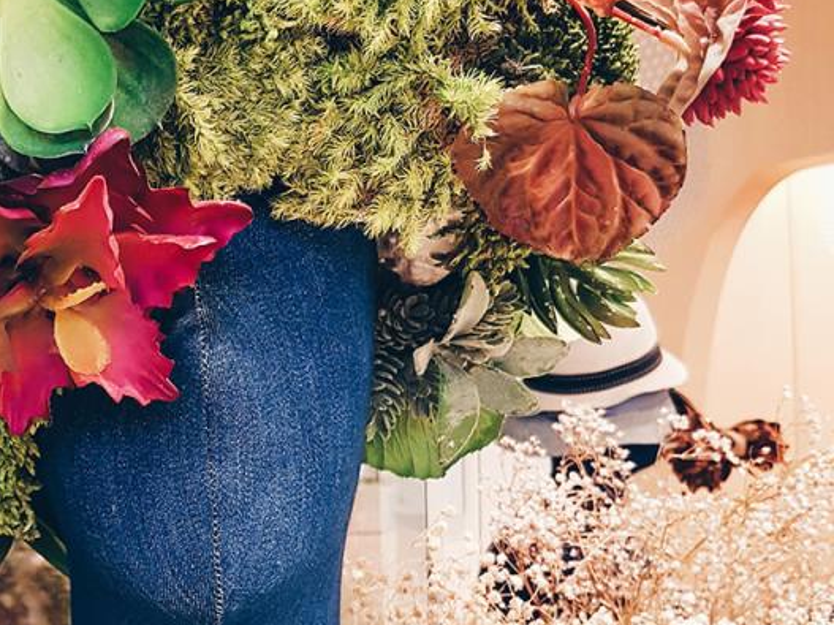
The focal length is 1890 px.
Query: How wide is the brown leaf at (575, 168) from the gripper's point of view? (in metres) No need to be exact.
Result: That'd be about 0.10 metres.
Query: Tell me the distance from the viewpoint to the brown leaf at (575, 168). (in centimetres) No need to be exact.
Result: Its depth is about 83 centimetres.
